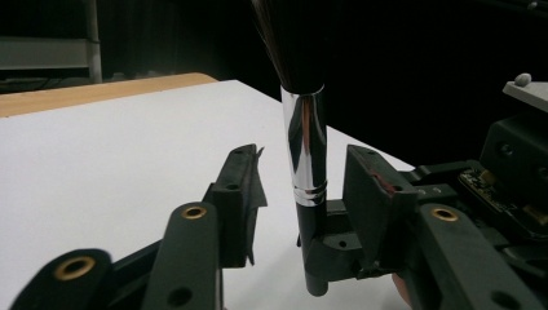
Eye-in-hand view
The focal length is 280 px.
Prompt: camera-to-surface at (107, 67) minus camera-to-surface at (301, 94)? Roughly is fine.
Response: about 189 cm

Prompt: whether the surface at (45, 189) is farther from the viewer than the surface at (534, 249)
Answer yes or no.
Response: yes

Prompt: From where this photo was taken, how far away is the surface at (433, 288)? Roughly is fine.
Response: about 7 cm

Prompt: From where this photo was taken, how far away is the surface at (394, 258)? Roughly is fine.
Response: about 8 cm

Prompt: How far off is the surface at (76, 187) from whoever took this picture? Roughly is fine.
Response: about 25 cm

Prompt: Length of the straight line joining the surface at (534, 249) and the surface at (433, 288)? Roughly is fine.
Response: about 10 cm

